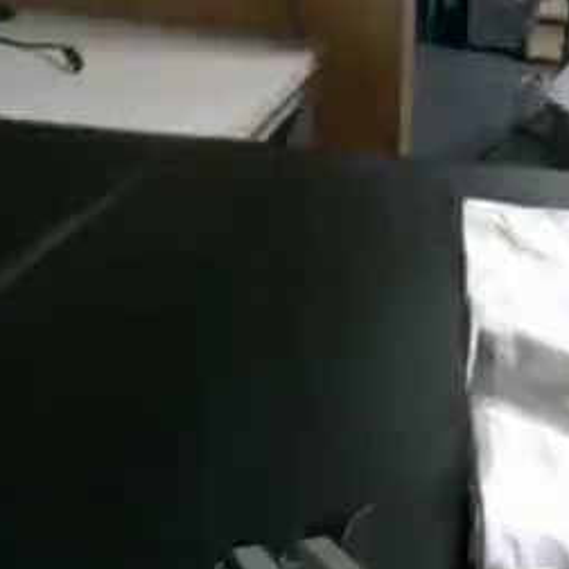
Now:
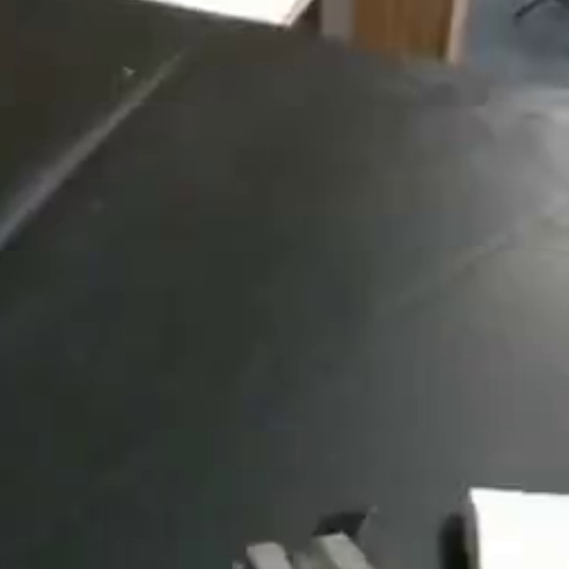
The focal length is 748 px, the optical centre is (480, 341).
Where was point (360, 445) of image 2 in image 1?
[290, 391]
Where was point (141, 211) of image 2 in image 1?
[117, 260]
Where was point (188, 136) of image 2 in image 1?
[158, 213]
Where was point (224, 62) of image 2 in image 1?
[189, 165]
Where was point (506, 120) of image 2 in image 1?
[427, 187]
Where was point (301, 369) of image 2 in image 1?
[245, 348]
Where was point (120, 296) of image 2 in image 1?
[100, 312]
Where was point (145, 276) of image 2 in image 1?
[120, 299]
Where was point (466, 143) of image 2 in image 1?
[391, 204]
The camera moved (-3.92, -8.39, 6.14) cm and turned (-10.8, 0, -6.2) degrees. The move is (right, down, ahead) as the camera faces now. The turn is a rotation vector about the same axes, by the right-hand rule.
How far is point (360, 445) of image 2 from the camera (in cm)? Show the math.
Match in image 1: (290, 391)
Lens distortion: small
Without the rotation = (290, 391) rotated by (10.8, 0, 6.2) degrees = (292, 229)
Disparity in y = 229 − 445 = -216 px
Pixels from centre = 229 − 341 = -112 px
Depth = (focal length × move down − pixels from centre × move ahead) / disparity = (748 × (-8.39) − (-112) × 6.14) / (-216) = (-6275.72 − (-687.68)) / (-216) = -5588.04 / (-216) = 25.9 cm
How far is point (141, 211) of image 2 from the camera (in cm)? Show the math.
Match in image 1: (117, 260)
Lens distortion: small
Without the rotation = (117, 260) rotated by (10.8, 0, 6.2) degrees = (120, 71)
Disparity in y = 71 − 211 = -140 px
Pixels from centre = 71 − 341 = -270 px
Depth = (focal length × move down − pixels from centre × move ahead) / disparity = (748 × (-8.39) − (-270) × 6.14) / (-140) = (-6275.72 − (-1657.8)) / (-140) = -4617.92 / (-140) = 33.0 cm
